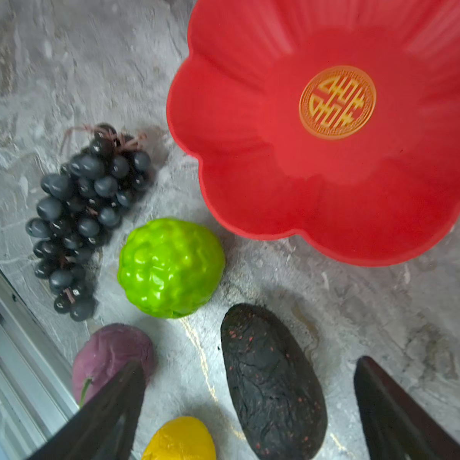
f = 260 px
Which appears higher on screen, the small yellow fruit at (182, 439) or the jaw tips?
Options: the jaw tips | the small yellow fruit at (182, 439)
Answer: the jaw tips
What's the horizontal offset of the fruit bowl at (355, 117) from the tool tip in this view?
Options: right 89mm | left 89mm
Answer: right 89mm
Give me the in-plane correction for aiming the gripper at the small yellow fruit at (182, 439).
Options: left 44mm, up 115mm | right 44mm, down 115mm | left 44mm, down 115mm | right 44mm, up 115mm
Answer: left 44mm, down 115mm
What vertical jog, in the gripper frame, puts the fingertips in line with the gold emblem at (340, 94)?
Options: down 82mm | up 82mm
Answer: up 82mm
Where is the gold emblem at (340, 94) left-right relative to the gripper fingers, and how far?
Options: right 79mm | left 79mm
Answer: right 79mm
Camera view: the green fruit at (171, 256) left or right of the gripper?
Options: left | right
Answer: left
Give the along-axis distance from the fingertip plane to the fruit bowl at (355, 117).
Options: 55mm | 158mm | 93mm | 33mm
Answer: 158mm
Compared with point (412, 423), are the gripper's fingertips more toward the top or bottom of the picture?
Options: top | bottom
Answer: top
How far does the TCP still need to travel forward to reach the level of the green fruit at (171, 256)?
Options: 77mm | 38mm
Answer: 77mm
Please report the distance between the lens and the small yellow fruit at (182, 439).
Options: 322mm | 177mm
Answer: 177mm
